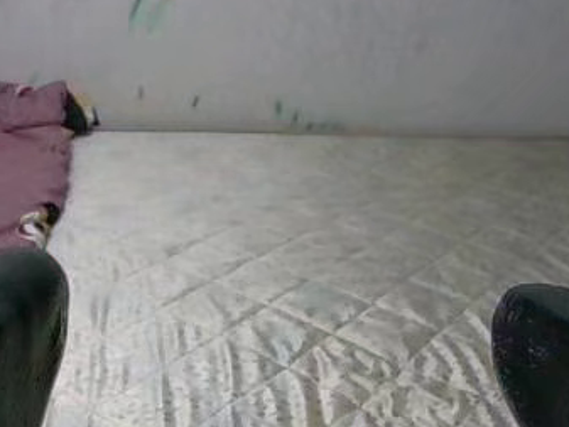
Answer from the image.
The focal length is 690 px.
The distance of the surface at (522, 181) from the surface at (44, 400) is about 128 centimeters.
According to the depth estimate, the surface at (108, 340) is 73 centimeters from the camera.
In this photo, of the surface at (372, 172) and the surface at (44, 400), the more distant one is the surface at (372, 172).
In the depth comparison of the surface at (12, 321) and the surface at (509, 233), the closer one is the surface at (12, 321).
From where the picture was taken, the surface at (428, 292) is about 88 centimeters away.
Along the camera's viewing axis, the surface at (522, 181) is 129 centimeters out.
